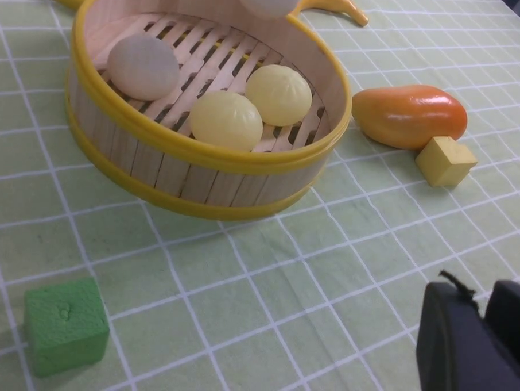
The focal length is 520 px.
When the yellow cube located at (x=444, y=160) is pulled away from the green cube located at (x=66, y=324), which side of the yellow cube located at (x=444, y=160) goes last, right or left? Left.
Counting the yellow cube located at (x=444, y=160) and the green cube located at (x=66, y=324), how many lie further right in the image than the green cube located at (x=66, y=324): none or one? One.
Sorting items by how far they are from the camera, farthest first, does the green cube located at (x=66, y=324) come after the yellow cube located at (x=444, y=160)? Yes.
